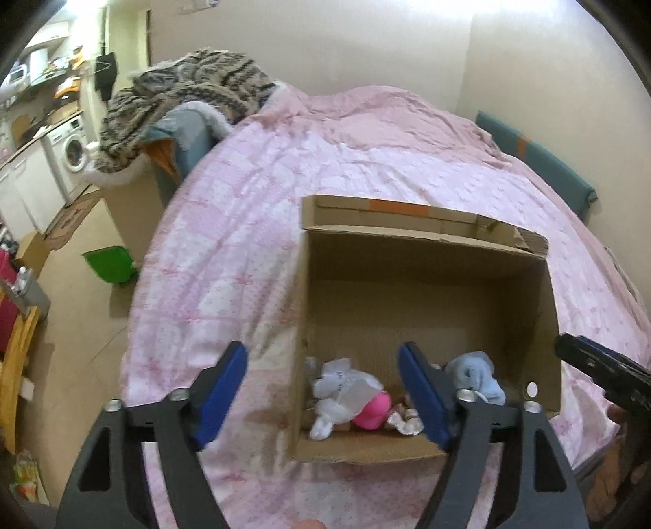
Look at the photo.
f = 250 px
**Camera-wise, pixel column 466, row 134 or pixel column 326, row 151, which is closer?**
pixel column 326, row 151

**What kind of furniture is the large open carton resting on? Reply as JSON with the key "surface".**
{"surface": "bed"}

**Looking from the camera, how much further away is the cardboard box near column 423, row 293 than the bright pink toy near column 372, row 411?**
86 mm

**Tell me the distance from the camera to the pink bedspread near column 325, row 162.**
645 mm

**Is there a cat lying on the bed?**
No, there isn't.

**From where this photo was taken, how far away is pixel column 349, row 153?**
752 mm

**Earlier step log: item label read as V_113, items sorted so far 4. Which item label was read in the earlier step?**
V_113

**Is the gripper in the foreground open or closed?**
The gripper is open.

